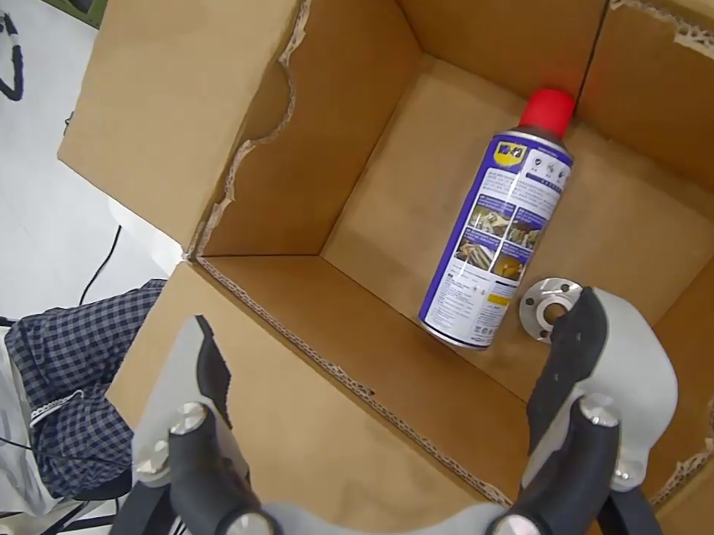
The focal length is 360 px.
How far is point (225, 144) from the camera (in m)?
0.217
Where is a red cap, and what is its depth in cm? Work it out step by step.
Pixel: (548, 112)
Edges: (527, 103), (571, 116)
Size in pixels = √((571 - 527)² + (116 - 103)²) = 46 px
Real size ≈ 3.3 cm
Distance = focal length × real size / size in pixels = 360 × 3.3 / 46 = 25.8 cm
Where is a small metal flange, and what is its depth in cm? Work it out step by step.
Pixel: (541, 299)
Edges: (525, 331), (564, 278)
Size in pixels = √((564 - 525)² + (331 - 278)²) = 66 px
Real size ≈ 5.5 cm
Distance = focal length × real size / size in pixels = 360 × 5.5 / 66 = 30.0 cm
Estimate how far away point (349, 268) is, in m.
0.371
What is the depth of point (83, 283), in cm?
142.0
